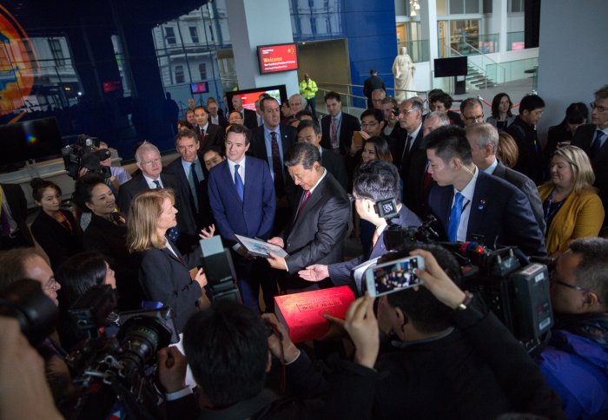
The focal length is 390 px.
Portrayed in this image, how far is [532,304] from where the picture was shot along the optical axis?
1.25 metres

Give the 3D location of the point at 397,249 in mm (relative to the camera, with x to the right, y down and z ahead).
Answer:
(438, 186, 1812)

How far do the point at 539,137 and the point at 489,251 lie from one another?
4.30 metres

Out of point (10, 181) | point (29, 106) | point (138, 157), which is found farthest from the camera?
point (29, 106)

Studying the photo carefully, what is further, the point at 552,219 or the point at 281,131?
the point at 281,131

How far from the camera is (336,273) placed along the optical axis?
2.40 metres

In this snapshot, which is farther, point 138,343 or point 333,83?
point 333,83

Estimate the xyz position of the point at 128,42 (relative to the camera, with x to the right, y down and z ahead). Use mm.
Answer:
(-4768, -4555, 10516)

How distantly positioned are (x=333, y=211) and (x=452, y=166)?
0.80m

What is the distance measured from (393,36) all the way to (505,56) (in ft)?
26.7

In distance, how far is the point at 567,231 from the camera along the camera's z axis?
2561mm

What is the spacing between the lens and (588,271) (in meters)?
1.46

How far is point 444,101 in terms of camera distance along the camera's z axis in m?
5.14

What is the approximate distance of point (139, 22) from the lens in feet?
34.8

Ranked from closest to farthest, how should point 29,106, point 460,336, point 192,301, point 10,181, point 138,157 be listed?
point 460,336, point 192,301, point 138,157, point 10,181, point 29,106

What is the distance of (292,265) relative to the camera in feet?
8.54

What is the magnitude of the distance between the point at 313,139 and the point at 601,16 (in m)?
3.35

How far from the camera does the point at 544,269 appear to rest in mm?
1281

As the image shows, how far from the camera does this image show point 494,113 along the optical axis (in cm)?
501

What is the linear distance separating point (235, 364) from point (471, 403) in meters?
0.70

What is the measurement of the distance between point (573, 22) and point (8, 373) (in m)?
5.62

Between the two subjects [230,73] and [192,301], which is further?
[230,73]

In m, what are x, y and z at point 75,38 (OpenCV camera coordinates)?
(-5.80, -4.35, 9.78)
